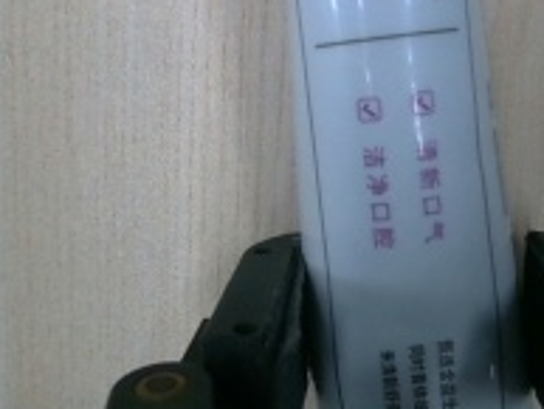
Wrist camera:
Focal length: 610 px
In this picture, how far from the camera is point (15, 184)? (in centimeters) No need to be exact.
11 cm
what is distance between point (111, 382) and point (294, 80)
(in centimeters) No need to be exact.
7 cm
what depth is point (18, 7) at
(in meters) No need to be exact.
0.11 m
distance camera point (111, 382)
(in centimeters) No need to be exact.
12 cm
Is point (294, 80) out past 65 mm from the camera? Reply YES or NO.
YES
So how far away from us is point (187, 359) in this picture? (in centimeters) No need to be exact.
8 cm
